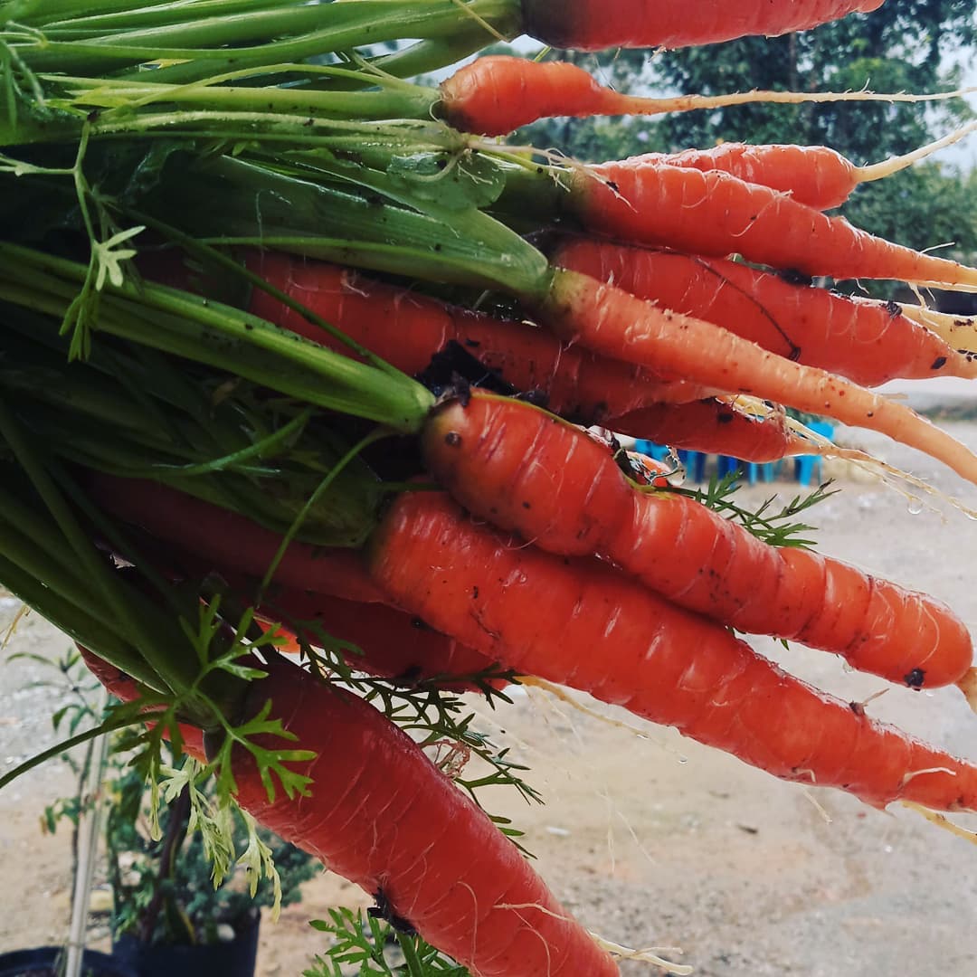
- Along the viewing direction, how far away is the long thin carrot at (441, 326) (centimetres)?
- 39.9 centimetres
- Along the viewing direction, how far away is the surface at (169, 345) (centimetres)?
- 36.2 centimetres
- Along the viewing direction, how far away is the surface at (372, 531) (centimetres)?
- 39.9 centimetres
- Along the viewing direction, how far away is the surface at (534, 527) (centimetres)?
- 40.2 centimetres
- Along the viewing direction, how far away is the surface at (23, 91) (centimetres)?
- 35.7 centimetres
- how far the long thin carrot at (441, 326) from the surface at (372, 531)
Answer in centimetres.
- 6.0 centimetres
